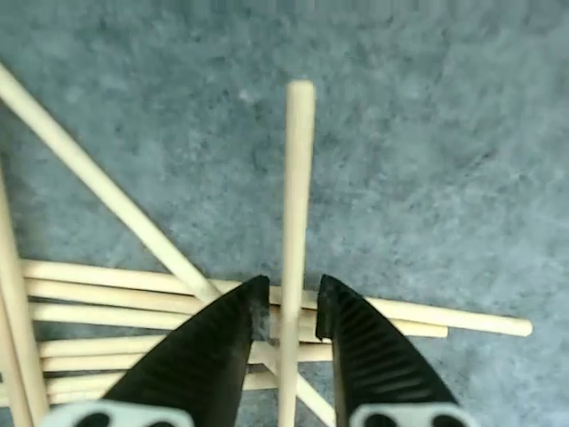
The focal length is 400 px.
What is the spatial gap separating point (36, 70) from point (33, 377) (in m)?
0.104

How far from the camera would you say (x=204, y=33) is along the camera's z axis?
9.9cm

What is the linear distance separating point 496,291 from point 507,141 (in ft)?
0.160

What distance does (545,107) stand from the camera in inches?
4.07

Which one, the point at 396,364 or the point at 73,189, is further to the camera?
the point at 73,189

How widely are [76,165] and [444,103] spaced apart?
0.101 metres

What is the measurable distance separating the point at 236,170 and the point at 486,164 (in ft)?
0.227

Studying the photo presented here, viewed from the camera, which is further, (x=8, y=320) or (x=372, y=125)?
(x=8, y=320)

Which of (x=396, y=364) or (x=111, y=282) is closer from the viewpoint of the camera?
(x=396, y=364)

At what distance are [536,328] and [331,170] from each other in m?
0.089

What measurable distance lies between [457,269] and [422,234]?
0.057 feet

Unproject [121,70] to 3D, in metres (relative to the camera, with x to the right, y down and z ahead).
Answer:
(-0.044, -0.037, 0.103)

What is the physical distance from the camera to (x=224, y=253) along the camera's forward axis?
125 millimetres

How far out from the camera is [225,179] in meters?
0.114

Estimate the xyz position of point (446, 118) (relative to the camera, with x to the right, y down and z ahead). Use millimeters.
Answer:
(40, -25, 105)

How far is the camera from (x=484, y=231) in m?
0.119

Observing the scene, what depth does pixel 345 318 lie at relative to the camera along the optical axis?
10.5 centimetres

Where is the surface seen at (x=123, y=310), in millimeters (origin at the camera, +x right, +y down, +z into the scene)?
(-56, 32, 133)

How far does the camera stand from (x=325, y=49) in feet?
0.325

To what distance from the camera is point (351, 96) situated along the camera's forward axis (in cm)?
10.4

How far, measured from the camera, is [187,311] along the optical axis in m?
0.131
